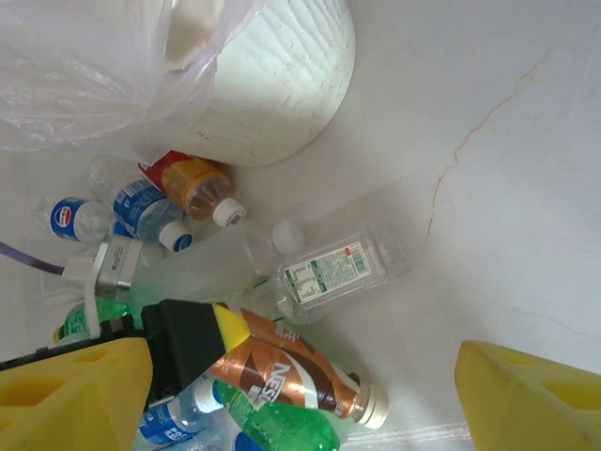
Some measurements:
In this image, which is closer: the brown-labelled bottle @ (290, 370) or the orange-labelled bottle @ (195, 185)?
brown-labelled bottle

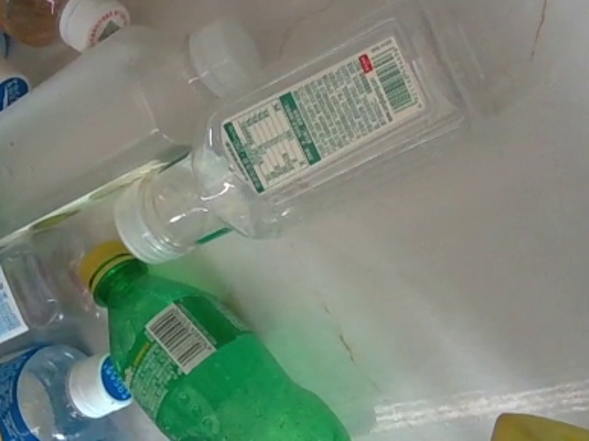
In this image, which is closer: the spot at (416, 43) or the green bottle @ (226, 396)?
spot at (416, 43)

